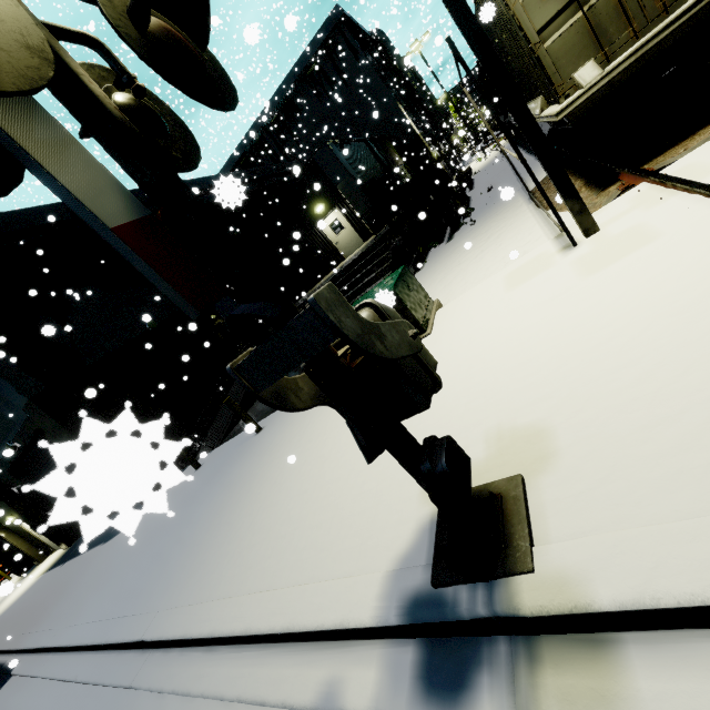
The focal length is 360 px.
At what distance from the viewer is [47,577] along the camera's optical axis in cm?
1484

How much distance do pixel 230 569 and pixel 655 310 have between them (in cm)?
530

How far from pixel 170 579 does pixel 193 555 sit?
1.54 feet

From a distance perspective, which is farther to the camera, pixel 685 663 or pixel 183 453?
pixel 183 453

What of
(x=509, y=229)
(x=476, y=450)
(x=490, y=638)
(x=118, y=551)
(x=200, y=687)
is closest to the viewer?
(x=490, y=638)

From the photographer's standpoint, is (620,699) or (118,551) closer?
(620,699)

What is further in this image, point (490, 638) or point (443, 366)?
point (443, 366)

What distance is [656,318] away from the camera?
286cm

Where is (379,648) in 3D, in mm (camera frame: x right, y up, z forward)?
(176, -2071, 2506)

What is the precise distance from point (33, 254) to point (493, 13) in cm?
1482

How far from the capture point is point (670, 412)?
2.18m

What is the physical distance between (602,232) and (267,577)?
5.80m

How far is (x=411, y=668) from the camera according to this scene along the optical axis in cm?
226

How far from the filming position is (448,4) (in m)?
4.03

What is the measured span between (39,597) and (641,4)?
845 inches

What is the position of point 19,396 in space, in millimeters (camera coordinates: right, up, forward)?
(-10472, -1298, 11078)

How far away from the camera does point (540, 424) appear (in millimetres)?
2820

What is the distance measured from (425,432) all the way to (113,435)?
12.5 metres

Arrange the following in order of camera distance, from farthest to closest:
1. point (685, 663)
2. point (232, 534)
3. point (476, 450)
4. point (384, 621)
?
1. point (232, 534)
2. point (476, 450)
3. point (384, 621)
4. point (685, 663)

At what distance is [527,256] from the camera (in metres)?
5.80

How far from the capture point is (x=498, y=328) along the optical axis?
4.51 meters

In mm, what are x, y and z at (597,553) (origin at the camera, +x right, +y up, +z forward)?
(1261, -1030, 1847)

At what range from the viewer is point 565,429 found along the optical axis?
2.62 metres
